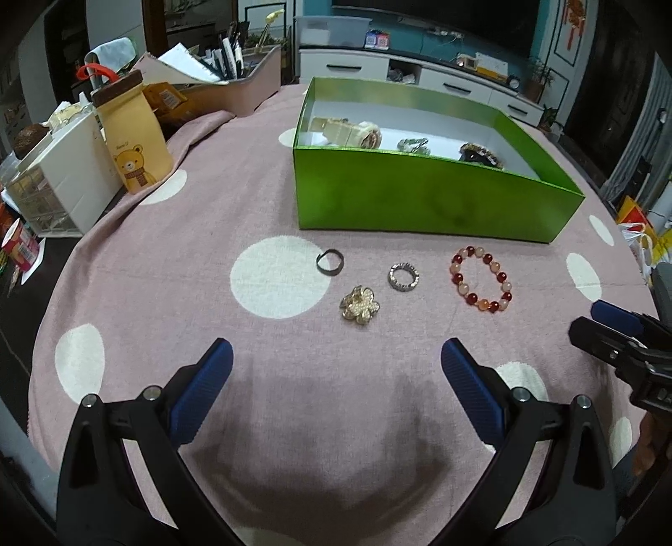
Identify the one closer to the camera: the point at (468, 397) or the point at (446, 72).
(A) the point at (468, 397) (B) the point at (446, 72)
A
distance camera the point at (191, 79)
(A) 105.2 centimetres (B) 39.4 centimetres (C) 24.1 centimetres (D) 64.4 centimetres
C
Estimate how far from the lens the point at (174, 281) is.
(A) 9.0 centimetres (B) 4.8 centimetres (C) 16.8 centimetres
C
